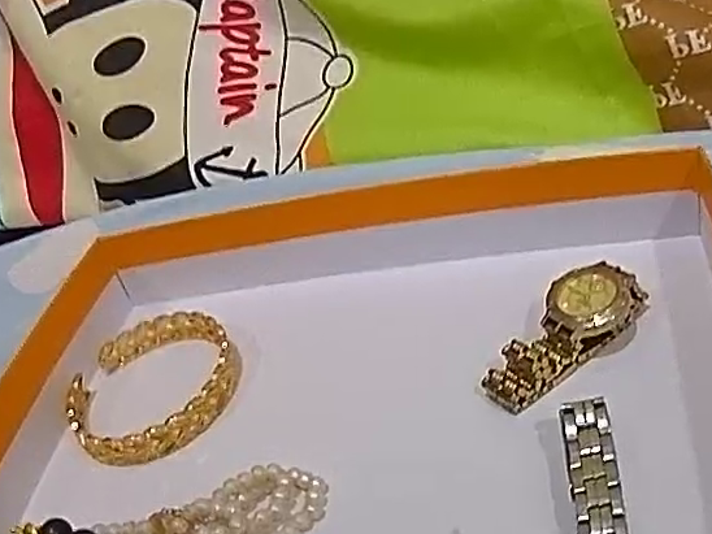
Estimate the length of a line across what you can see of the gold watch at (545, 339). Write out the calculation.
True size ≈ 5.1 cm
Opposite edges: (481, 388), (633, 275)
Apparent size = √((633 - 481)² + (388 - 275)²) = 189 px
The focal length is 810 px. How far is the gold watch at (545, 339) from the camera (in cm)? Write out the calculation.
Distance from the camera = focal length · true size / apparent size = 810 · 5.1 / 189 = 21.9 cm
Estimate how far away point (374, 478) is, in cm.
19.8
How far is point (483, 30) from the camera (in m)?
0.34
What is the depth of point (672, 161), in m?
0.23
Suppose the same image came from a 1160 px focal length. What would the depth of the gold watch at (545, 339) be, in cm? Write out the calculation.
Distance from the camera = focal length · true size / apparent size = 1160 · 5.1 / 189 = 31.3 cm
